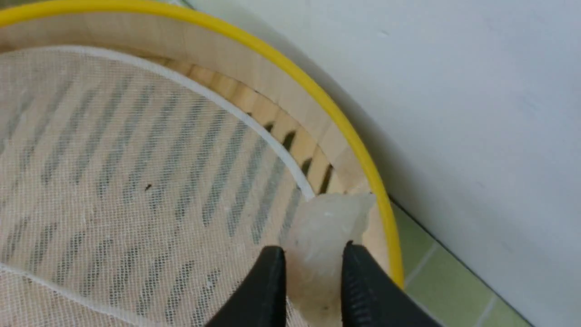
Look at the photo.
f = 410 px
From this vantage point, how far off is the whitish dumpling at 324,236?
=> The camera is 11.7 centimeters from the whitish dumpling at 324,236.
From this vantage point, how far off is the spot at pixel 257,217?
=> The camera is 20.3 centimeters from the spot at pixel 257,217.
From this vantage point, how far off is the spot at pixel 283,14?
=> The camera is 19.6 centimeters from the spot at pixel 283,14.
